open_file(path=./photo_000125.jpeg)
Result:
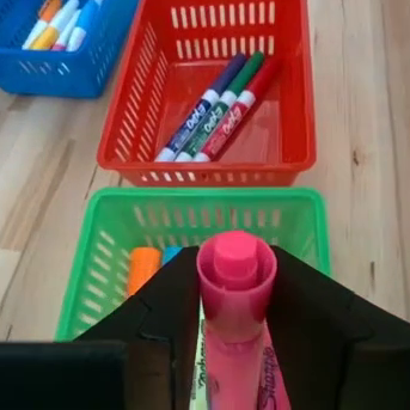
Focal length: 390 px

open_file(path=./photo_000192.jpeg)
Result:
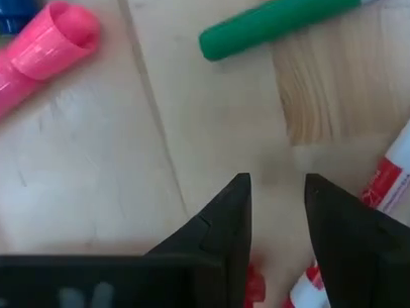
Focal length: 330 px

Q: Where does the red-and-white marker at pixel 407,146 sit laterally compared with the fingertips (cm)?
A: right 3.8
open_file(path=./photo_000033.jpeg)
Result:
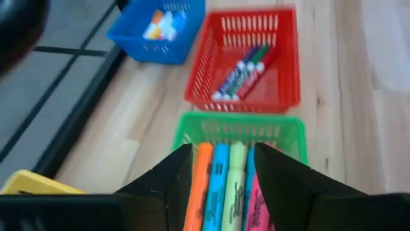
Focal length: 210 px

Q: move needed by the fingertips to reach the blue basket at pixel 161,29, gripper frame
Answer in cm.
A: left 8.7, up 7.6, forward 28.1
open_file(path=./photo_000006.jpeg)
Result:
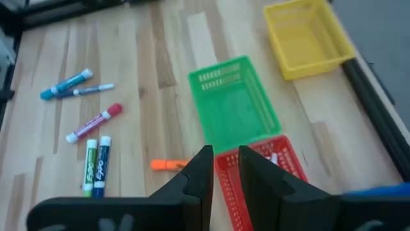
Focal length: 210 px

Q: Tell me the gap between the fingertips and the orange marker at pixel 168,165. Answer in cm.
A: 26.6
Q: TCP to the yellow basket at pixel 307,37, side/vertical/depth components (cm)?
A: right 19.9, up 5.9, forward 36.1
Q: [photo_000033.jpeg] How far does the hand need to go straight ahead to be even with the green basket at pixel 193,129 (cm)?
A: 9.8
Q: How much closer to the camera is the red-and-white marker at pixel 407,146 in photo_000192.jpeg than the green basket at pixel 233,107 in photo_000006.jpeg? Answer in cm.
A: 29.3
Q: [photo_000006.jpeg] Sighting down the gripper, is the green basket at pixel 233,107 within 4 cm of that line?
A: no
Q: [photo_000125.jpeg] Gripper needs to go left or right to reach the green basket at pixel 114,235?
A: left
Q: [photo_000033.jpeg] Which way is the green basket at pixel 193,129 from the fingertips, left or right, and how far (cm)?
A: left 2.4
